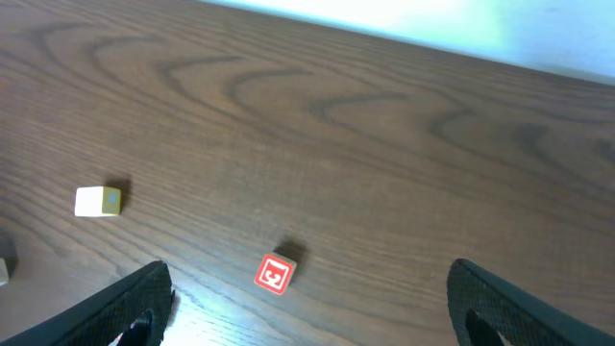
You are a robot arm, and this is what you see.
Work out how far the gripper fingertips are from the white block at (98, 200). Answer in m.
0.322m.
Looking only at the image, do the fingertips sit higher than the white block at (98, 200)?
No.
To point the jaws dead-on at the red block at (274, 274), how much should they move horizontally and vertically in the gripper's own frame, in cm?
Left 3.0cm and down 14.1cm.
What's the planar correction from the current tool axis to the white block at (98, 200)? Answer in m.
Left 0.221m and down 0.094m.
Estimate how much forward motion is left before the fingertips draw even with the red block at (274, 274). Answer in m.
0.158m.
